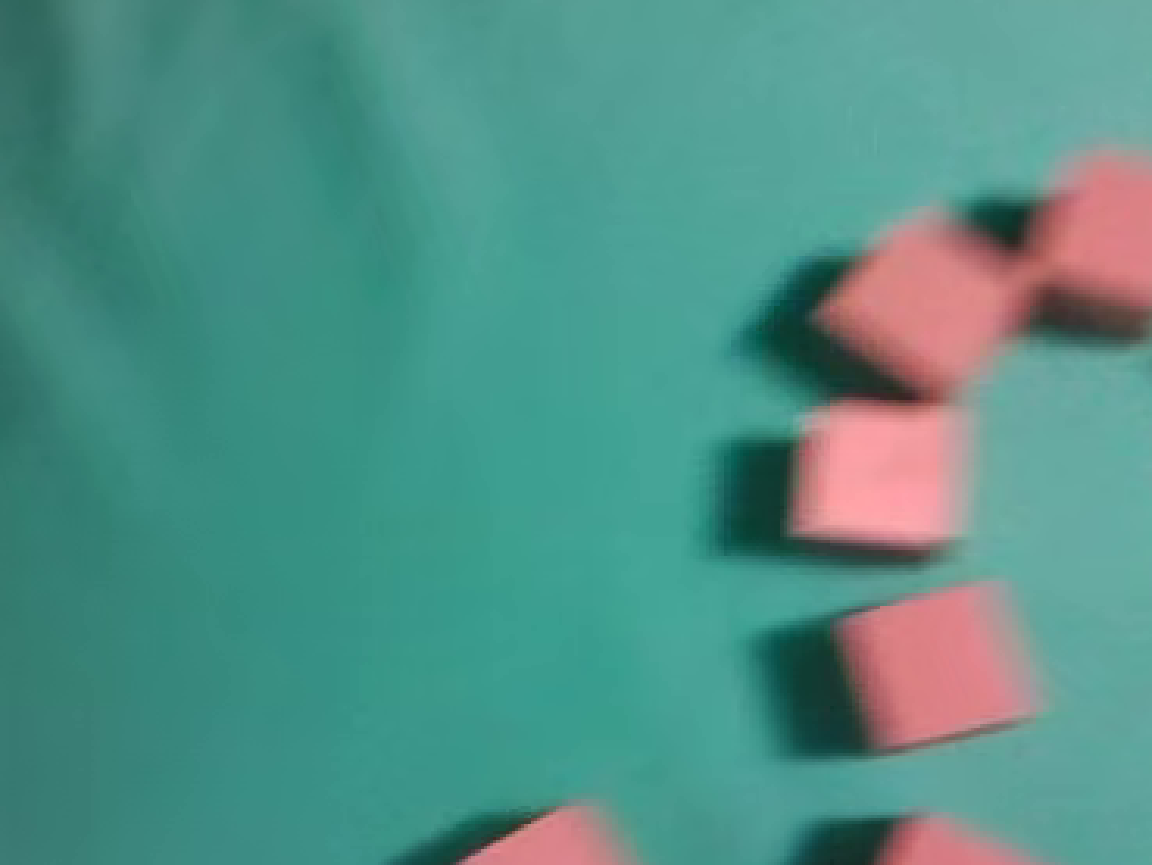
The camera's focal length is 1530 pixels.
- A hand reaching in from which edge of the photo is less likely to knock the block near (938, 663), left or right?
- left
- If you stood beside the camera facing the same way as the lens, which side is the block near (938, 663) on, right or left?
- right
